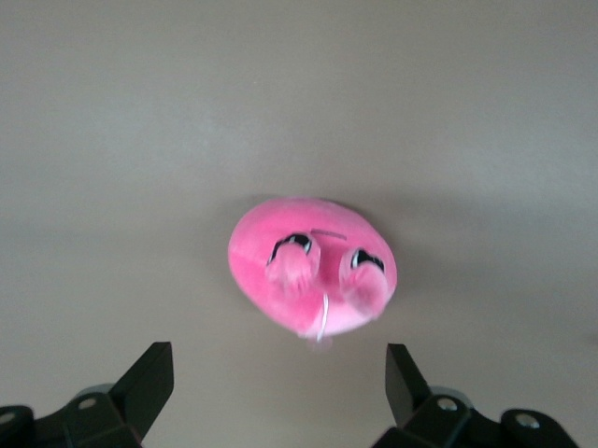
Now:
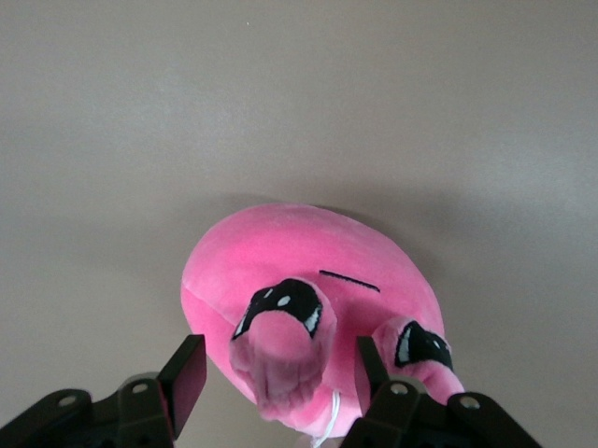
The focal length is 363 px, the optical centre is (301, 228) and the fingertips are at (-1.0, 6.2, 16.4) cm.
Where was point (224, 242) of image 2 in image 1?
[254, 221]
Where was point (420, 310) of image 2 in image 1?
[371, 248]
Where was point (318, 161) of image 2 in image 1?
[309, 169]
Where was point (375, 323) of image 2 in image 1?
[341, 252]
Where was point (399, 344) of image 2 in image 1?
[353, 258]
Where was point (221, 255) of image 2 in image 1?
[254, 228]
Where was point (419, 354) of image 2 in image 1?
[360, 261]
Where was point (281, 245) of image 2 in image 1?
[288, 218]
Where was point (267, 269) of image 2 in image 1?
[282, 232]
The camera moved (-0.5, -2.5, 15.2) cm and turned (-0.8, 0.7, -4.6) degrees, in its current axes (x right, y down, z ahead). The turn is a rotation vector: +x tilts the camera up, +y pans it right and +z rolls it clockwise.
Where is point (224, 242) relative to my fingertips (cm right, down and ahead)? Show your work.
In image 1: (254, 221)
Lens distortion: small
Corrected for the turn = (254, 221) rotated by (0.8, -0.7, 4.6) degrees = (250, 212)
Shift in y = 212 - 242 = -30 px
Pixels from centre = 212 - 228 = -16 px
Depth = (focal length * move down - pixels from centre * move ahead) / shift = (363 * (-2.5) - (-16) * 15.2) / (-30) = (-907.5 - (-243.2)) / (-30) = -664.3 / (-30) = 22.1 cm
Right of the camera = (x - centre x) * depth / focal length = (224 - 301) * 22.1 / 363 = -4.7 cm
Down from the camera = (y - centre y) * depth / focal length = (242 - 228) * 22.1 / 363 = 0.9 cm
Offset = (right, down, depth) - fingertips = (-4.7, 0.9, 22.1) - (-1.0, 6.2, 16.4) = (-3.7, -5.3, 5.7) cm
Between the fingers? no
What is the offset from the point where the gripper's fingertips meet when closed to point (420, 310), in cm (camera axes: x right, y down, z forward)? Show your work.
In image 1: (371, 248)
Lens distortion: small
Corrected for the turn = (371, 248) rotated by (0.8, -0.7, 4.6) degrees = (365, 248)
Shift in y = 248 - 310 = -62 px
Pixels from centre = 248 - 228 = 20 px
Depth = (focal length * move down - pixels from centre * move ahead) / shift = (363 * (-2.5) - 20 * 15.2) / (-62) = (-907.5 - 304) / (-62) = -1211.5 / (-62) = 19.5 cm
Right of the camera = (x - centre x) * depth / focal length = (420 - 301) * 19.5 / 363 = 6.4 cm
Down from the camera = (y - centre y) * depth / focal length = (310 - 228) * 19.5 / 363 = 4.4 cm
Offset = (right, down, depth) - fingertips = (6.4, 4.4, 19.5) - (-1.0, 6.2, 16.4) = (7.4, -1.8, 3.1) cm
Between the fingers? no
